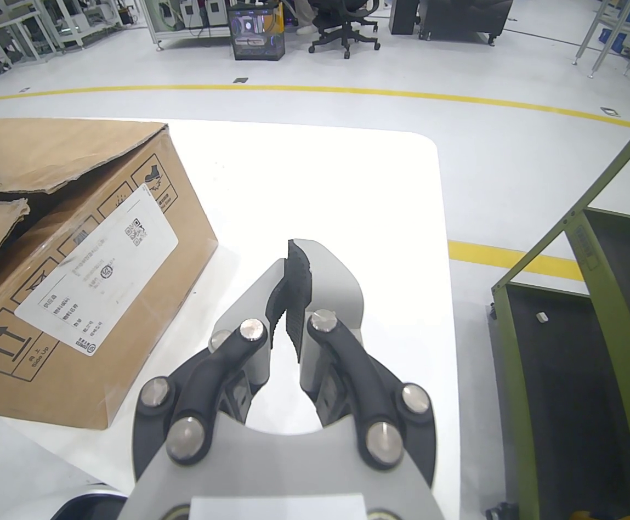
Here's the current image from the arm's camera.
- From this vantage point, how far off is point (120,284) in centimetres?
- 20.3 cm
- Estimate, in the real 3D scene, the distance from point (148,13) to point (129,156). I need it in centimetres.
- 394.8 cm
- Is it point (424,225) or point (114,400) that's farther from the camera?
- point (424,225)
- Check whether the distance from the camera to point (148,13) exceeds 600 cm.
- no
- In this picture, how far from the camera is point (564,402) in centimetres?
- 66.4 cm
